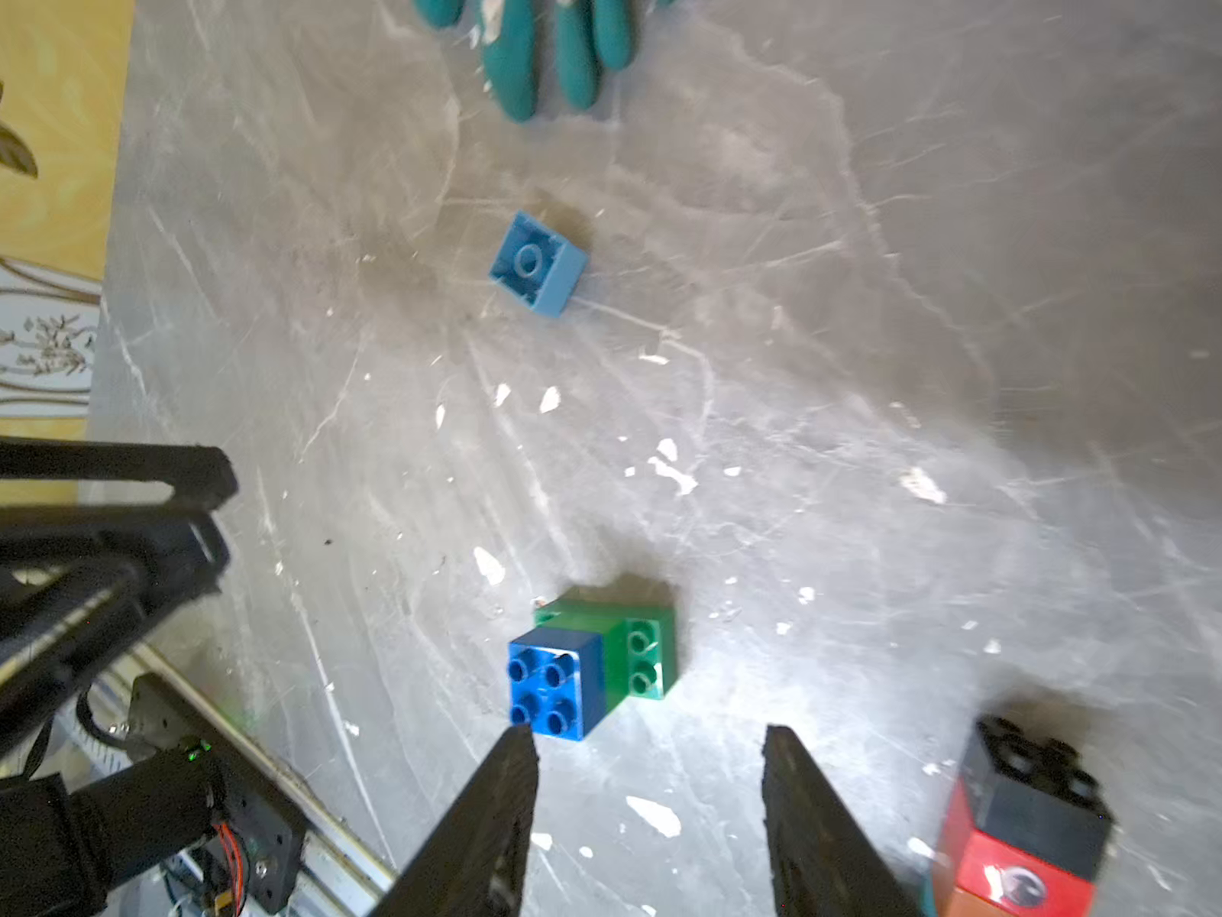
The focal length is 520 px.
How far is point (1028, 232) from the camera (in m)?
0.179
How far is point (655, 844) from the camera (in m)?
0.239
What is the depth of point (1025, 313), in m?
0.180
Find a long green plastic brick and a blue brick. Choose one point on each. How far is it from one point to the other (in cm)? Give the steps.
Long green plastic brick: at (649, 644), depth: about 21.5 cm
Blue brick: at (538, 269), depth: about 22.9 cm
Offset in the image plane: about 15.8 cm
Depth offset = 22.9 - 21.5 = 1.4 cm
Distance = sqrt(offset in the image plane^2 + depth offset^2) = sqrt(15.8^2 + 1.4^2) = 15.9 cm
